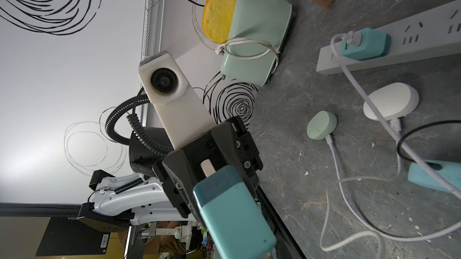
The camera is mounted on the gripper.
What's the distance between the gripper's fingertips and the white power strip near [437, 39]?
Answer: 304 millimetres.
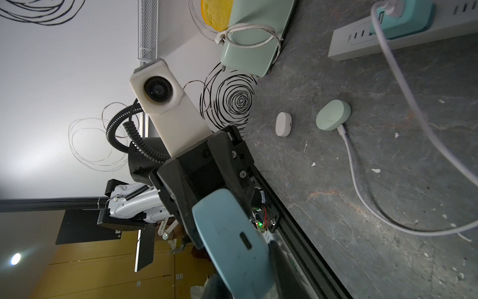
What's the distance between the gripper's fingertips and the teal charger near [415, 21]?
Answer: 304 millimetres.
